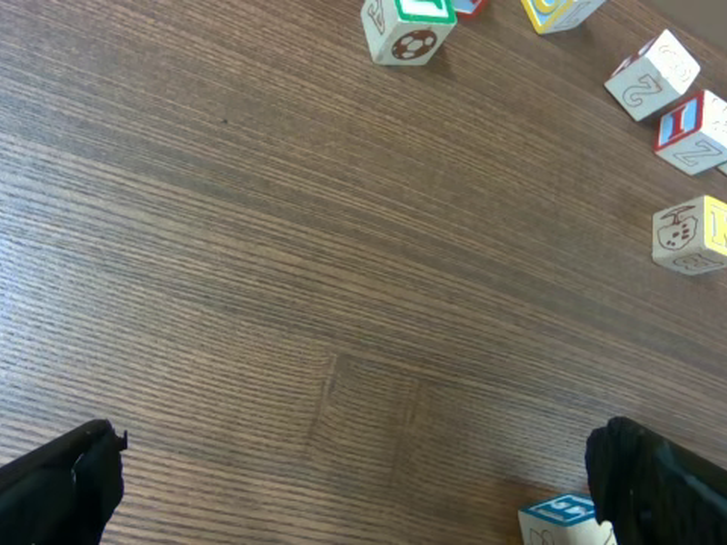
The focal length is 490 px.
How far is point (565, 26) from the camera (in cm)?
28.2
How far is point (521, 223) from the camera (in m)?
0.24
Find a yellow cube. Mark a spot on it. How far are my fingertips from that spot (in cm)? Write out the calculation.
Where the fingertips would meet: at (356, 447), depth ≈ 9.5 cm
Yellow cube: at (698, 227), depth ≈ 24.9 cm
Ahead = object depth - fingertip depth = 24.9 - 9.5 = 15.4 cm
Right of the fingertips ≈ 17.3 cm
Down from the fingertips ≈ -5.7 cm
Straight-line distance = sqrt(ahead^2 + right^2 + down^2) = sqrt(15.4^2 + 17.3^2 + (-5.7)^2) = 23.9 cm
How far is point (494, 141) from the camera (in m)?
0.25
